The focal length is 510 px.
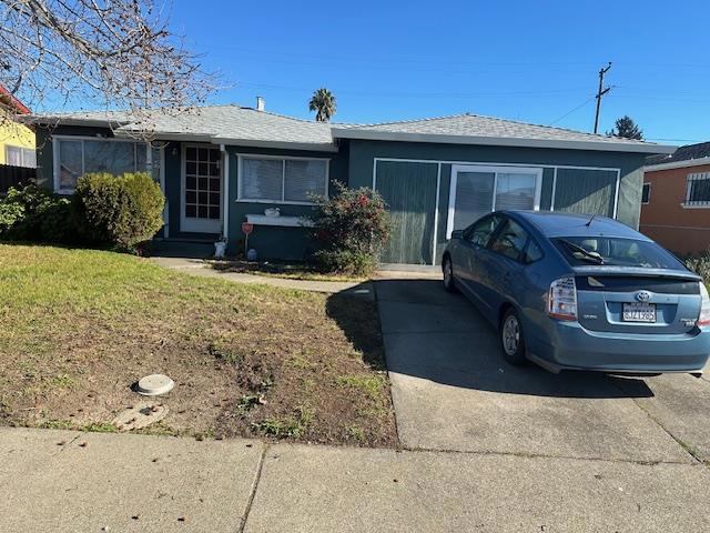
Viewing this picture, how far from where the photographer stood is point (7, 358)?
14.9ft

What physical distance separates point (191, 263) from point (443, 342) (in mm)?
6224

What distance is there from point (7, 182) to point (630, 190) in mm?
16772

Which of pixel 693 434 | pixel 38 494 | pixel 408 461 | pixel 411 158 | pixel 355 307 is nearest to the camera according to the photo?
pixel 38 494

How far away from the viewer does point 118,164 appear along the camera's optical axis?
42.0 feet

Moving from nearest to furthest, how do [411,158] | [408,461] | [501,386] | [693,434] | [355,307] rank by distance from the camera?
[408,461] → [693,434] → [501,386] → [355,307] → [411,158]

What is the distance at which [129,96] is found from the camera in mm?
6102

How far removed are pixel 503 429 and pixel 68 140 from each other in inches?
497

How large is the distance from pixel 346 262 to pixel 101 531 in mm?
7147

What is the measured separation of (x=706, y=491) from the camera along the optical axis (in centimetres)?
328

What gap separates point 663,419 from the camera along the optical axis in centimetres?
432

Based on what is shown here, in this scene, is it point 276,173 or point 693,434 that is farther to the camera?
point 276,173

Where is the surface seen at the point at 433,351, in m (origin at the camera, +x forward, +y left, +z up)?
(5.59, -0.85, -0.92)

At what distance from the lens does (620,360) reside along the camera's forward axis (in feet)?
14.8

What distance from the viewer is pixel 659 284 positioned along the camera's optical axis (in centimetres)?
456

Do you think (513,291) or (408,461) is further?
(513,291)

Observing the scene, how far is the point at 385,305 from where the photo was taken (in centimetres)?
729

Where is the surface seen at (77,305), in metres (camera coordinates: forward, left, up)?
(5.89, 3.18, -0.45)

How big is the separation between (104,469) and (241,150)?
946 cm

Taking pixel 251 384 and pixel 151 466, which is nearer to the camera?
pixel 151 466

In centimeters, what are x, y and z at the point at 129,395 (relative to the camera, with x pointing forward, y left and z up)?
(418, 184, -105)

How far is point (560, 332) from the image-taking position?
14.8 feet

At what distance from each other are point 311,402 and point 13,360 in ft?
8.81
